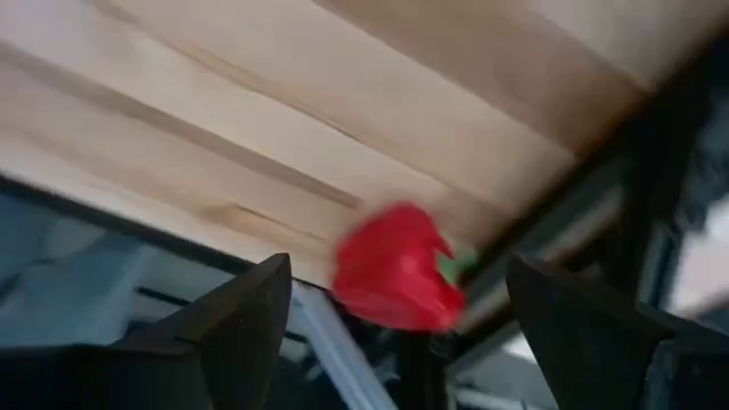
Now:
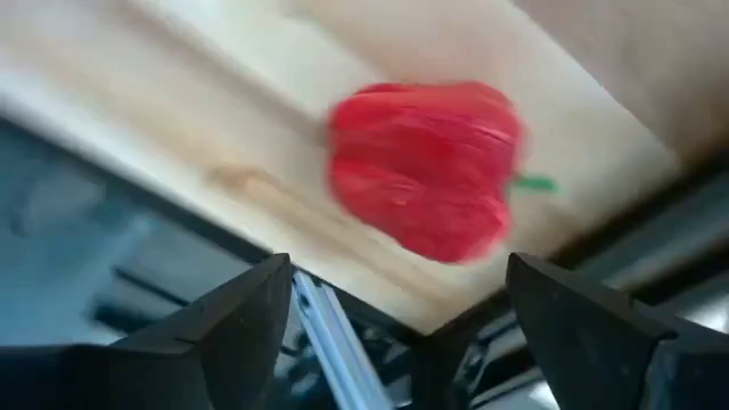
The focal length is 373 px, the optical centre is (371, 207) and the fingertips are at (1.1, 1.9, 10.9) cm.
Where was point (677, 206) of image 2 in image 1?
[571, 195]
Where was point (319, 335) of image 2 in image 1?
[315, 332]
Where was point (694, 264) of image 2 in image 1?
[598, 238]
